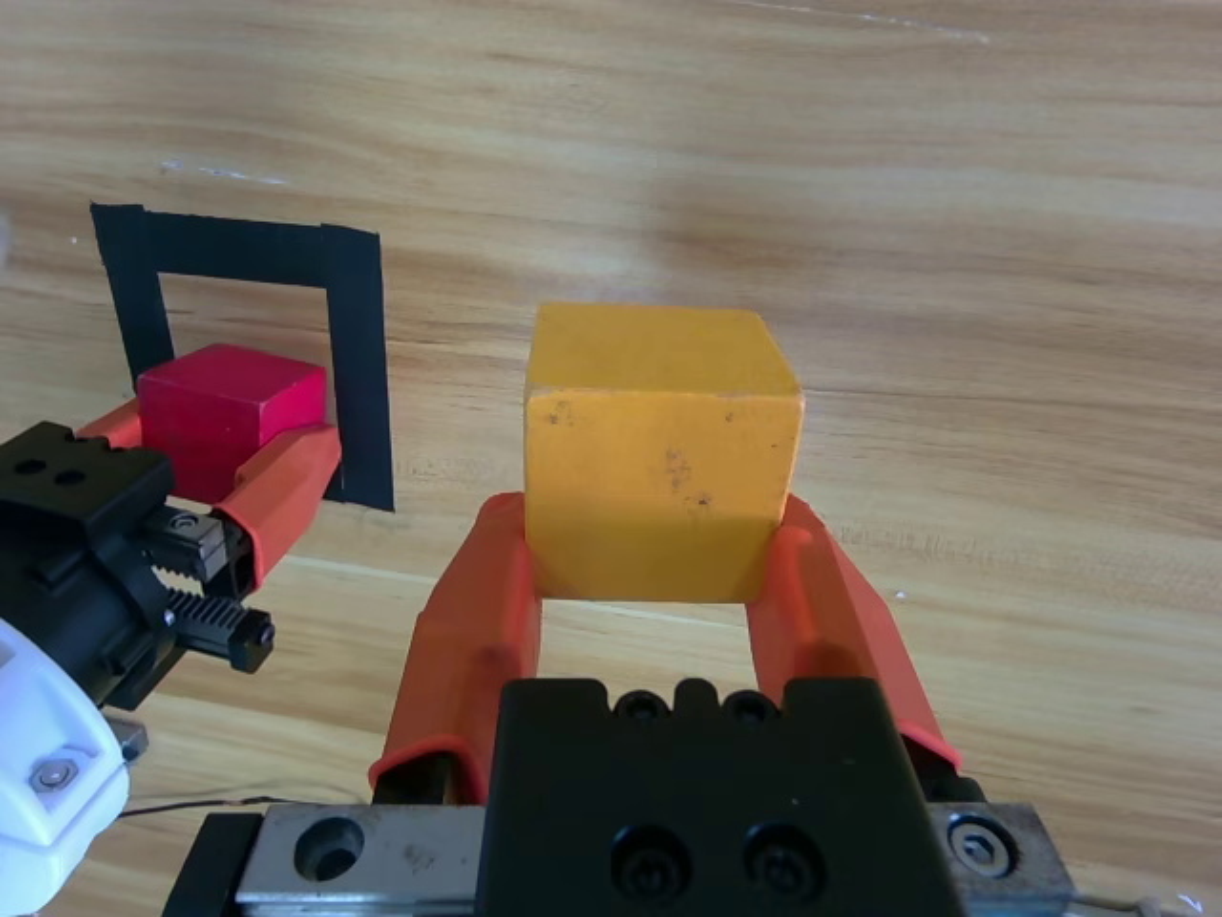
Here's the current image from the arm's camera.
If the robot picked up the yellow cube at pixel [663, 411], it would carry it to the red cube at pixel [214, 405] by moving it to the left in the frame.
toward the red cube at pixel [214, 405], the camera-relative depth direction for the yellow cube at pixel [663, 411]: farther
